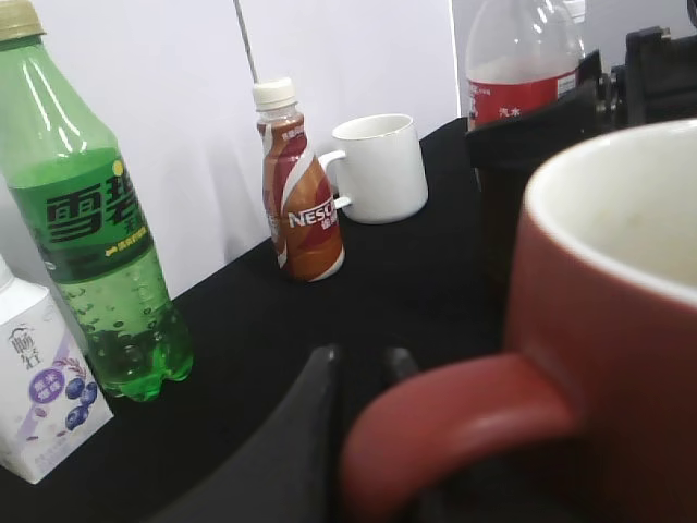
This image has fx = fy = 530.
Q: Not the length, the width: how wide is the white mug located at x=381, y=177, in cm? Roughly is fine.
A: 8 centimeters wide.
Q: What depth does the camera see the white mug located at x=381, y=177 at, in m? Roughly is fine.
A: The white mug located at x=381, y=177 sits about 0.50 meters away.
